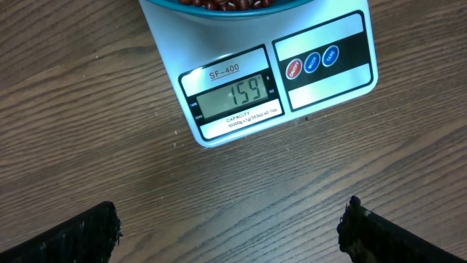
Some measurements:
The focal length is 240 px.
Operator: What does the display at (244, 92) measure lengthwise?
[A] 2.0 inches [B] 7.7 inches [C] 4.0 inches
Robot: A
Operator: What's the depth of the scale in this frame?
[A] 11.2 inches [B] 7.0 inches
Robot: B
Operator: How far should the jaws open to grab the display at (244, 92)?
[A] 2.9 inches [B] 1.4 inches [C] 0.7 inches
Robot: C
